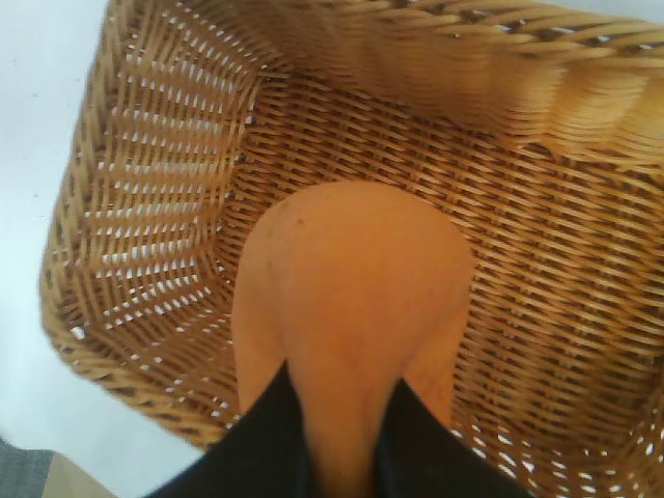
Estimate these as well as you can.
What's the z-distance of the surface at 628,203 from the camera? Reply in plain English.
The camera is 0.222 m from the surface at 628,203.
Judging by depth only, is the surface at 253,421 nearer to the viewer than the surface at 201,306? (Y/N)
Y
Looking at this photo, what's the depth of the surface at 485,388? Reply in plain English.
The depth is 0.245 m.
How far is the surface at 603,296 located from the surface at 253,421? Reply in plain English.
About 0.191 m.
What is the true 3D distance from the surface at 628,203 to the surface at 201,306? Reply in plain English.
Approximately 0.205 m.
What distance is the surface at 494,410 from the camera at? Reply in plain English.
It's roughly 0.242 m from the lens.
